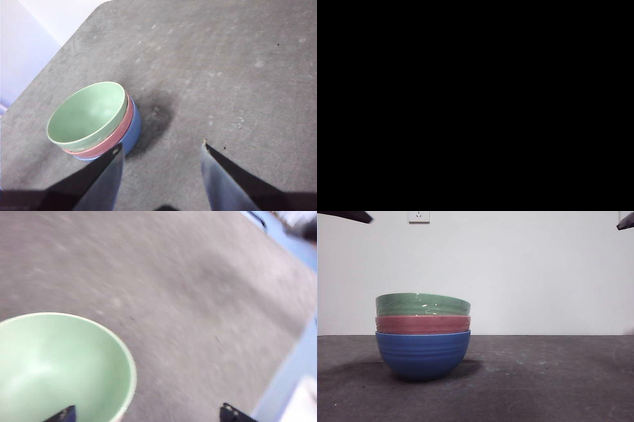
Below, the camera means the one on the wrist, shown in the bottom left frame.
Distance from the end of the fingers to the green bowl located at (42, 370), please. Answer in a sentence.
From the fingertips, the distance to the green bowl located at (42, 370) comes to 24.1 centimeters.

